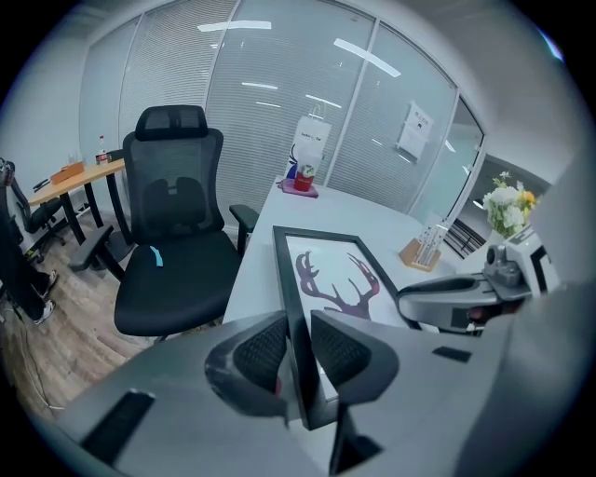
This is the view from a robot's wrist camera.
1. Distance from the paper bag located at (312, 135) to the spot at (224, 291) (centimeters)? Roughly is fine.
About 68 cm
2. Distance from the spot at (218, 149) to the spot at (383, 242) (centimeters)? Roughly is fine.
About 85 cm
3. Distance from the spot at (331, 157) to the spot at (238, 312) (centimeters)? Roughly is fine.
About 125 cm
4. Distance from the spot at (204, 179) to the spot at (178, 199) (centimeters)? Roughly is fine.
About 17 cm
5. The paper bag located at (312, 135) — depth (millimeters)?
About 493 mm
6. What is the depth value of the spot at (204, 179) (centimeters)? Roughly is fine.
About 61 cm
